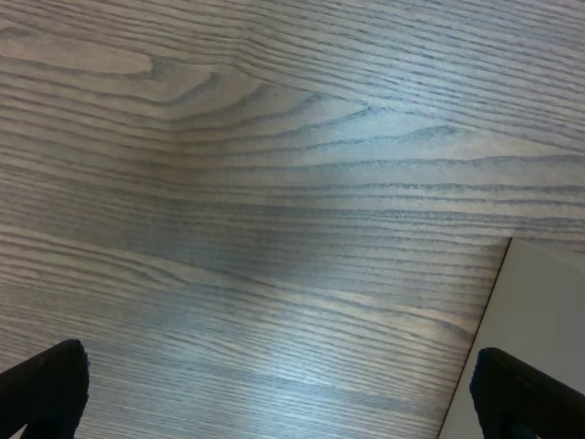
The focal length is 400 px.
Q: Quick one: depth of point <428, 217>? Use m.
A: Somewhere near 0.254m.
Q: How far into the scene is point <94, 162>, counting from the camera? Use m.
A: I'd estimate 0.244m.
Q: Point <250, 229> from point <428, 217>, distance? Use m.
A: Straight line: 0.114m.
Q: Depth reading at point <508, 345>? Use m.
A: Maybe 0.237m.
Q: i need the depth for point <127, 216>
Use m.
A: The camera is 0.252m from point <127, 216>.
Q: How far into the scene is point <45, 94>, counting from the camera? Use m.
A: 0.234m, roughly.
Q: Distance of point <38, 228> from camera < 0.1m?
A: nope
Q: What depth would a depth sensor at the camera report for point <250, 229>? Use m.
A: 0.255m, roughly.
